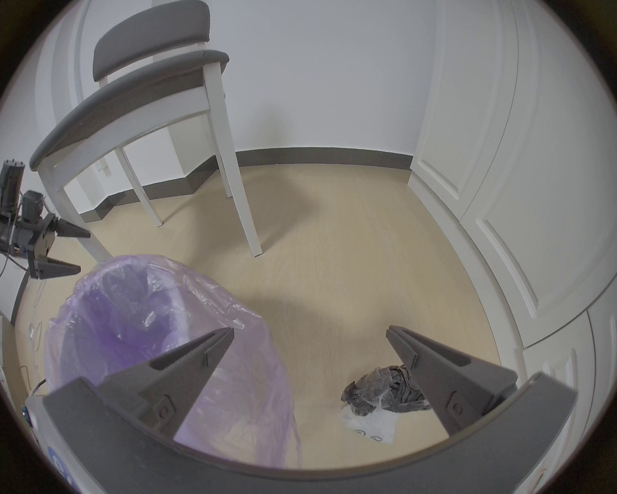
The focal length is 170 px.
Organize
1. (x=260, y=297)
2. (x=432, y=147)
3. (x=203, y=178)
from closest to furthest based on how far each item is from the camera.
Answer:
(x=260, y=297), (x=432, y=147), (x=203, y=178)

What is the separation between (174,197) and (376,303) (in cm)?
97.0

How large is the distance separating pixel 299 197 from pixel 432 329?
0.594 meters

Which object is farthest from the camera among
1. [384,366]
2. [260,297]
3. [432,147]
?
[432,147]

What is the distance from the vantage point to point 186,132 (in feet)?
1.874

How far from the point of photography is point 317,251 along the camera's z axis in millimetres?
453

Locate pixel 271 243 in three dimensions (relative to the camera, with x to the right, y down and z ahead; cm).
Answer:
(-10.7, -1.2, 47.3)

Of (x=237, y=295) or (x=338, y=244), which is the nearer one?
(x=237, y=295)

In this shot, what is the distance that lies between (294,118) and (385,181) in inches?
21.68

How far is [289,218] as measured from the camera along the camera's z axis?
544mm

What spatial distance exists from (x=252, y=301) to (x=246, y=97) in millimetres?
905

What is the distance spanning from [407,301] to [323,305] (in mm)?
201

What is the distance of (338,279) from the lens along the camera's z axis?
0.393 m

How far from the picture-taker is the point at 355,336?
30.2 centimetres

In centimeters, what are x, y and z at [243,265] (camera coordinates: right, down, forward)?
(-17.0, 4.6, 42.2)

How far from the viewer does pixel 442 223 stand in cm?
49.8

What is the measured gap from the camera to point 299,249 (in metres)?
0.456

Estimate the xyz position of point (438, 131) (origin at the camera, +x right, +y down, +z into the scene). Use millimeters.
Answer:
(478, -423, 431)

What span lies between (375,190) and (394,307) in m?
0.518

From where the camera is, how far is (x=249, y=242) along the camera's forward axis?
1.310ft

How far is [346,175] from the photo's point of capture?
77.1 centimetres

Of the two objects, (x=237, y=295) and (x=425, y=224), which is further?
(x=425, y=224)

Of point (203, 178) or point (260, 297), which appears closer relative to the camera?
point (260, 297)
